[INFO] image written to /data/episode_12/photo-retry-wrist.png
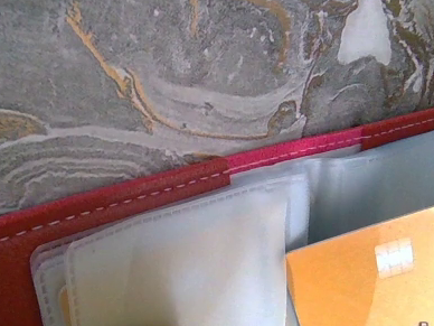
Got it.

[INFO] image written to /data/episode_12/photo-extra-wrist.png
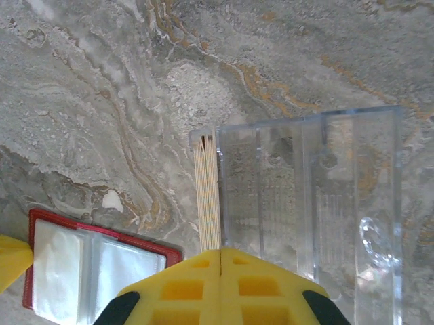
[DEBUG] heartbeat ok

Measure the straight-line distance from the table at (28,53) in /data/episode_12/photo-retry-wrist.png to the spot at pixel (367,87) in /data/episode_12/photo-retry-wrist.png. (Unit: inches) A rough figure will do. I get 4 inches.
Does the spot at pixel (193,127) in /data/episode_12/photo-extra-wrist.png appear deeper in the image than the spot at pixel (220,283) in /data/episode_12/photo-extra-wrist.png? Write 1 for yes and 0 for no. 1
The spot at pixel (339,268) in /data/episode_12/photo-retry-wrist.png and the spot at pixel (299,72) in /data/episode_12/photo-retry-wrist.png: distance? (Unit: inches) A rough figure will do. 2 inches or so.
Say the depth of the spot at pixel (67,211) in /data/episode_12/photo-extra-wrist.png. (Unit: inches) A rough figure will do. Its depth is about 10 inches.
